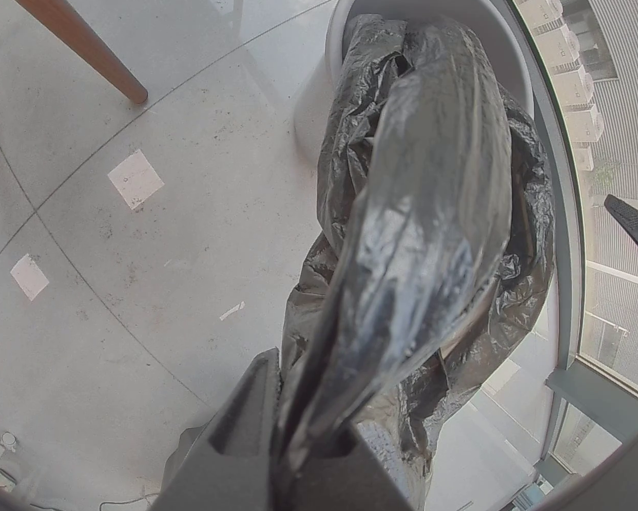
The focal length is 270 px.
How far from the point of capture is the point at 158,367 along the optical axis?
1.403ft

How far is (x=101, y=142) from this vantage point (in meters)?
0.29

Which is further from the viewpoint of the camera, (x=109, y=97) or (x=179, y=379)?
(x=179, y=379)

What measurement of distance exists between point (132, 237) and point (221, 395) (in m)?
0.35

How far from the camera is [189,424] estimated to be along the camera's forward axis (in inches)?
18.89

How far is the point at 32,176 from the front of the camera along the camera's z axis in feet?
0.88

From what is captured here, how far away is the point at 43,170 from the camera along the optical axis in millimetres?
273

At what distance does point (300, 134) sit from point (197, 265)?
262 mm

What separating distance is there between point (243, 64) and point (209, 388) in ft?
1.90

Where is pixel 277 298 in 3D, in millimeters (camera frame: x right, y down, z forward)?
(-68, 74, 453)

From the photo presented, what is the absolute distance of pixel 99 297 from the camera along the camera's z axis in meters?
0.36

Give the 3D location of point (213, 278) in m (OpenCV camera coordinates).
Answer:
(-0.169, 0.040, 0.411)

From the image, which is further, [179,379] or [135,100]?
[179,379]

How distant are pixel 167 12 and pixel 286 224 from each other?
1.308 feet

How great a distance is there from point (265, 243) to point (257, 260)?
3.1 cm

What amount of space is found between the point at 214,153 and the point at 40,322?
46.9 cm

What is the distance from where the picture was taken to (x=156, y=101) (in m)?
0.31

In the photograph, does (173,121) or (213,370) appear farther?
(213,370)

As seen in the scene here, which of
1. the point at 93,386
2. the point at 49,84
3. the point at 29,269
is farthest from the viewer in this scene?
the point at 93,386

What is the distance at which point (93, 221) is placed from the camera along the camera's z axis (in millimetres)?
326

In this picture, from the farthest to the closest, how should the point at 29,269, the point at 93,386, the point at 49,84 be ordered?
1. the point at 93,386
2. the point at 29,269
3. the point at 49,84

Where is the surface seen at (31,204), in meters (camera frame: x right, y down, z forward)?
(-0.475, -0.070, 0.279)

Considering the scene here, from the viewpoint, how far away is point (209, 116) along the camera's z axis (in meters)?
0.34
